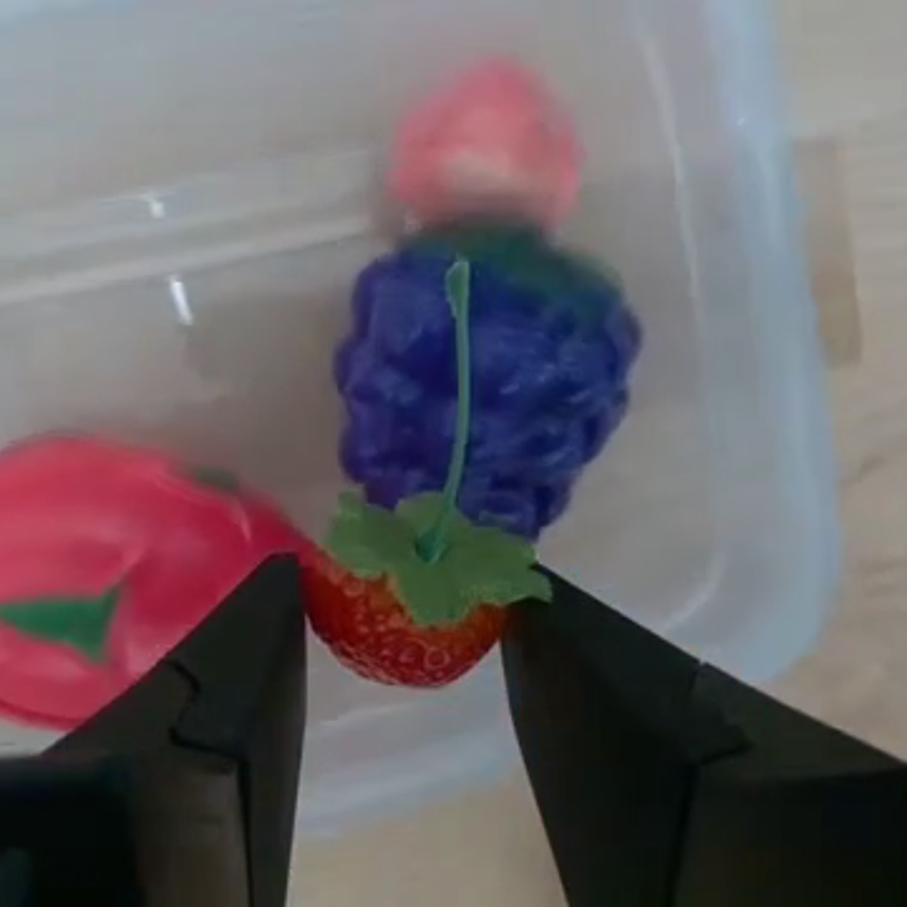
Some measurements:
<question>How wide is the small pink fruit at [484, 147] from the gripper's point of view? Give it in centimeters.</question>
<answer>3</answer>
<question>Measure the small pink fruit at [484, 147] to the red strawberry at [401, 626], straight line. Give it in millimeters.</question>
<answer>83</answer>
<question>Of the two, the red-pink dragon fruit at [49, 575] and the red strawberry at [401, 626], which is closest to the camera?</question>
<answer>red strawberry</answer>
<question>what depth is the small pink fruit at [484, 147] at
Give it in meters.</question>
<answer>0.13</answer>
